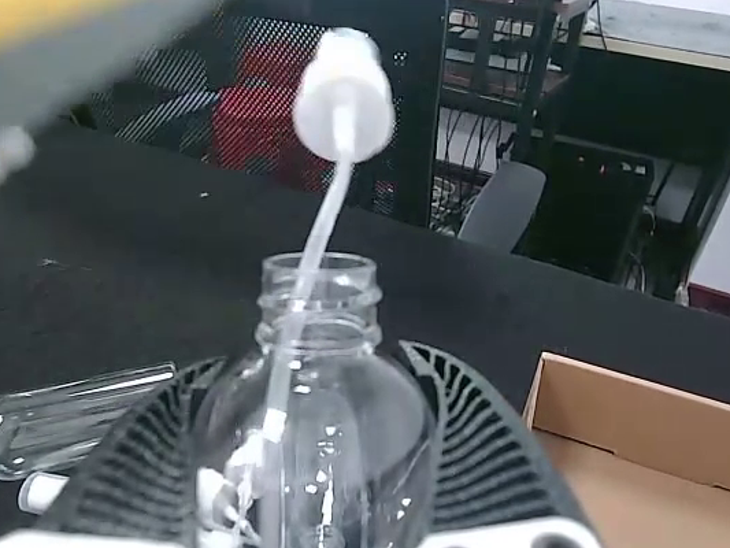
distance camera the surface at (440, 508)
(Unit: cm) The surface at (440, 508) is at a depth of 8.8cm.
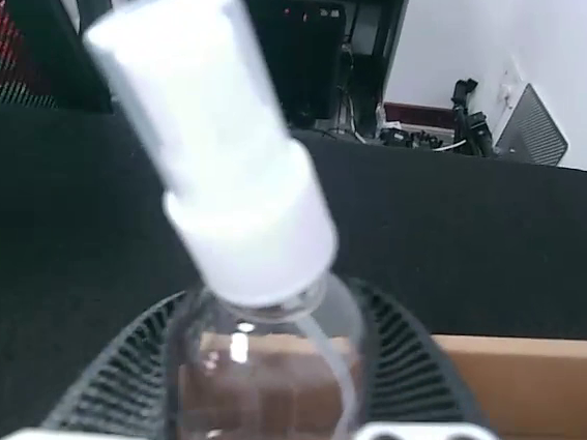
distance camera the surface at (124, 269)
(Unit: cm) The surface at (124, 269) is at a depth of 19.3cm.
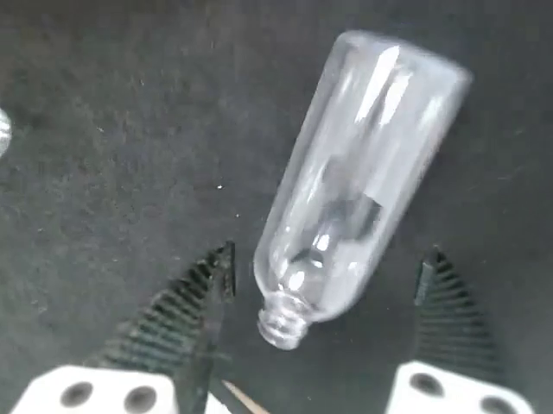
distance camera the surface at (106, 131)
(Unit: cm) The surface at (106, 131) is at a depth of 14.3cm.
